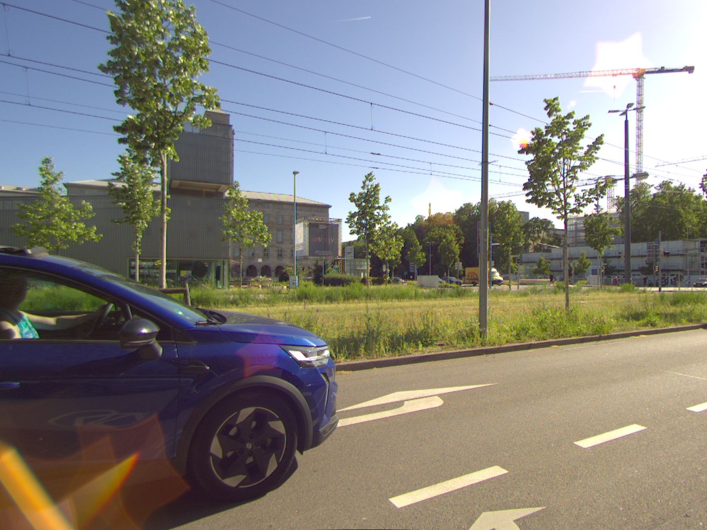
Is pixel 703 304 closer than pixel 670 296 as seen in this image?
Yes

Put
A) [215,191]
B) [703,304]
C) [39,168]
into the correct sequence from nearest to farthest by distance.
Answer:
1. [703,304]
2. [39,168]
3. [215,191]

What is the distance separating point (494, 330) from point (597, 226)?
26.7m

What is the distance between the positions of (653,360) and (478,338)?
282 cm

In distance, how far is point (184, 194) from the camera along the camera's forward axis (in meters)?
35.3

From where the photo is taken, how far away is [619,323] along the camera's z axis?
10262mm

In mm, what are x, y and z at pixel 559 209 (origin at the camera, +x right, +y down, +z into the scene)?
(5633, -1472, 11704)

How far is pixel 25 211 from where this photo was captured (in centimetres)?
2655

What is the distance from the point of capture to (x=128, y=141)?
6.61m

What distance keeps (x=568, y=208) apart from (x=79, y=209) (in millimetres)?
27562

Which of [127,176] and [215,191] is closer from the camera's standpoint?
[127,176]

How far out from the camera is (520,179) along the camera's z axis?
11454mm

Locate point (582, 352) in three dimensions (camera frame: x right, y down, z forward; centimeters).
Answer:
(403, 148, 748)

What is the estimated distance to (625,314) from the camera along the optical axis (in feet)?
38.8

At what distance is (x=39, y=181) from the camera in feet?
86.7

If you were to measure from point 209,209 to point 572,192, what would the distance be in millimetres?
30147

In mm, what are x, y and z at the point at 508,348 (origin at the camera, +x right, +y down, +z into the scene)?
(2797, 1441, 7703)

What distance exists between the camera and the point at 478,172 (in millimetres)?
8593

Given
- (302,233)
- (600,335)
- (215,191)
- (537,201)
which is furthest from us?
(302,233)

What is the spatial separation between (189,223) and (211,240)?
2114 mm

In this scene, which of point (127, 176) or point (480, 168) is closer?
point (480, 168)

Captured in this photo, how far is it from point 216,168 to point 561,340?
3302 centimetres

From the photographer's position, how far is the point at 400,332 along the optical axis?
8364 millimetres
